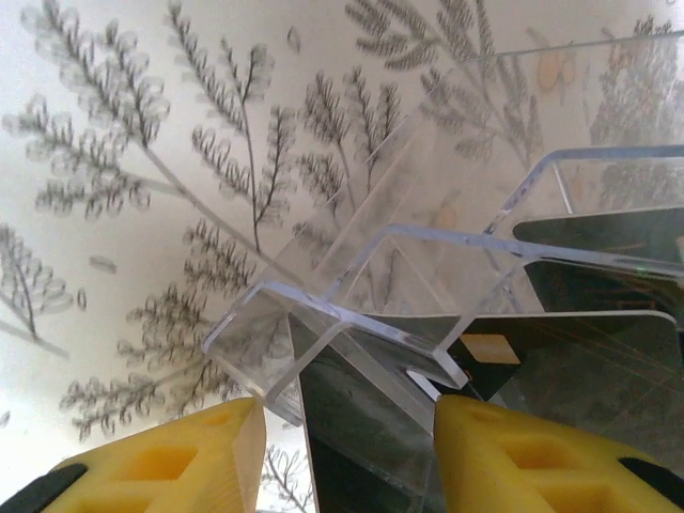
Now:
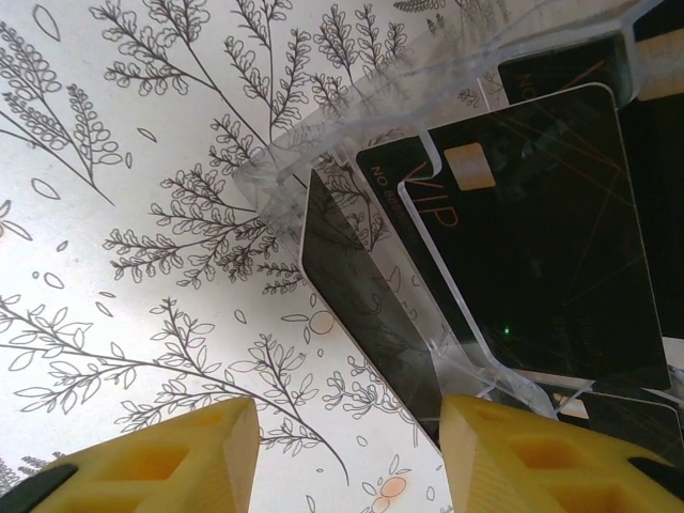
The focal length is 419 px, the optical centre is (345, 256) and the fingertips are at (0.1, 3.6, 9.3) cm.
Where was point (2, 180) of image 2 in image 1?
out of view
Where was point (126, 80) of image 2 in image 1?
[67, 205]
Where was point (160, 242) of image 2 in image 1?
[134, 381]
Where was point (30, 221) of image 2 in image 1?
out of view
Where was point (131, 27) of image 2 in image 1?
[66, 133]
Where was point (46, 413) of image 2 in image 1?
out of view
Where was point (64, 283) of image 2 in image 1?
[10, 465]
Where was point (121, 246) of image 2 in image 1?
[83, 400]
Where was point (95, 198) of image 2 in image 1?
[42, 353]
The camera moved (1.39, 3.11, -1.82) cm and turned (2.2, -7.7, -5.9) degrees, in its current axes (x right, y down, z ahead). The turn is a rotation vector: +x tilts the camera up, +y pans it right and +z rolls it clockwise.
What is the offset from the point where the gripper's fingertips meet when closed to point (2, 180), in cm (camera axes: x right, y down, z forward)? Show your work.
Same point in image 1: out of view, so can't triangulate
Estimated depth ≈ 9.6 cm
Right of the camera ≈ -8.0 cm
Down from the camera ≈ -1.8 cm
Offset = (right, down, depth) − fingertips = (-8.0, -1.8, 9.6) − (0.1, 3.6, 9.3) = (-8.1, -5.4, 0.3) cm
Would the fingertips close on that exact spot? no
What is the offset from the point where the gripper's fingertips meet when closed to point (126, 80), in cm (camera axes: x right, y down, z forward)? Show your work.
Same point in image 1: (67, 205)
Lens distortion: small
Corrected for the turn = (67, 205) rotated by (-2.2, 7.7, 5.9) degrees = (148, 201)
Parallax in y = 201 − 80 = 121 px
Pixels from centre = 201 − 256 = -55 px
Depth = (focal length × move down − pixels from centre × move ahead) ÷ parallax = (419 × 3.11 − (-55) × (-1.82)) ÷ 121 = (1303.09 − 100.1) ÷ 121 = 1202.99 ÷ 121 = 9.9 cm
Right of the camera = (x − centre x) × depth ÷ focal length = (126 − 345) × 9.9 ÷ 419 = -5.2 cm
Down from the camera = (y − centre y) × depth ÷ focal length = (80 − 256) × 9.9 ÷ 419 = -4.2 cm
Offset = (right, down, depth) − fingertips = (-5.2, -4.2, 9.9) − (0.1, 3.6, 9.3) = (-5.3, -7.8, 0.6) cm
Would the fingertips close on that exact spot? no
